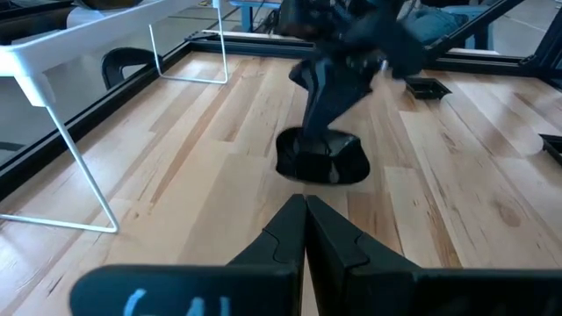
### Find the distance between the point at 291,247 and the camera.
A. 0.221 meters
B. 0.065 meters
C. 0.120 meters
B.

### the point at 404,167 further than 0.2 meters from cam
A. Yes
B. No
A.

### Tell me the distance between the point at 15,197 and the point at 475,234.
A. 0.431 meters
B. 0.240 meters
A.

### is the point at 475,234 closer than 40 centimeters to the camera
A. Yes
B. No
A.

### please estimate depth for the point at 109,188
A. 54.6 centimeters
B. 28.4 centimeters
B.

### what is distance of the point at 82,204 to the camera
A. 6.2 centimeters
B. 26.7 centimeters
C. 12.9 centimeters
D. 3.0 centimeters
B.

